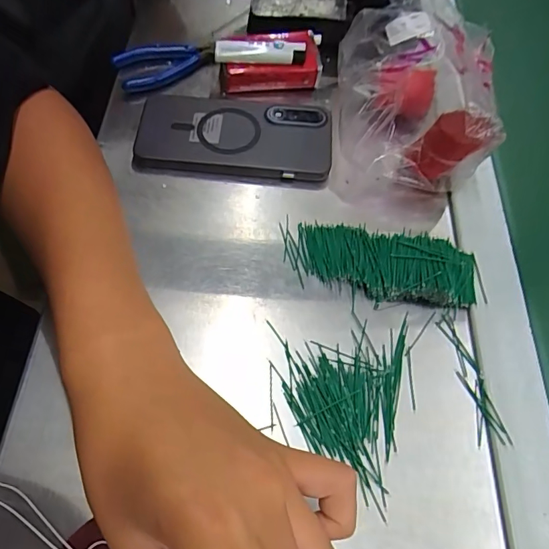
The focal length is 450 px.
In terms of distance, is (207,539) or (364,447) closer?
(207,539)

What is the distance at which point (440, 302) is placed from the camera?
0.335 metres

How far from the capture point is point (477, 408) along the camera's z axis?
0.303 metres

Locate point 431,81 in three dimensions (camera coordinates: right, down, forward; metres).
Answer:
(0.126, -0.158, 0.425)

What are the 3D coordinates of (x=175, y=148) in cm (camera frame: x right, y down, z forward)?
(-8.6, -10.3, 37.7)

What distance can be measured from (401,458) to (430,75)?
1.042 ft

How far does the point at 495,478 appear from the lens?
279 millimetres

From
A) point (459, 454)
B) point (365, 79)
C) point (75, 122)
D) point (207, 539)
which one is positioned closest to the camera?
point (207, 539)

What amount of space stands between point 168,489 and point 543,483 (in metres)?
0.239

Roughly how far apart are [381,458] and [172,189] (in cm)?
25.3

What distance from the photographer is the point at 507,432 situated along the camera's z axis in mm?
293

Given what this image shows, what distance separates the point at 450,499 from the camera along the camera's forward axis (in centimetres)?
26.7

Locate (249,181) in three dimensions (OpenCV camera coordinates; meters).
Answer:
(-0.025, -0.076, 0.390)

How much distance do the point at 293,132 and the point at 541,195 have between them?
0.306 metres

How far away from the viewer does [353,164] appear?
0.382 metres

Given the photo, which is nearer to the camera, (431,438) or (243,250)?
(431,438)

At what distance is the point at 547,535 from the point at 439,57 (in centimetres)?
31.3

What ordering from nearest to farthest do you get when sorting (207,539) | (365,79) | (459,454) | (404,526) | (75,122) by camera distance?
(207,539)
(404,526)
(459,454)
(75,122)
(365,79)

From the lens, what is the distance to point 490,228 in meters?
0.397

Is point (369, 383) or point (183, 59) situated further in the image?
point (183, 59)

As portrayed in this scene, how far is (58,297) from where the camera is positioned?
0.693 ft

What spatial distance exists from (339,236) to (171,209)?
133 millimetres

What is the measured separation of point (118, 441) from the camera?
6.57 inches
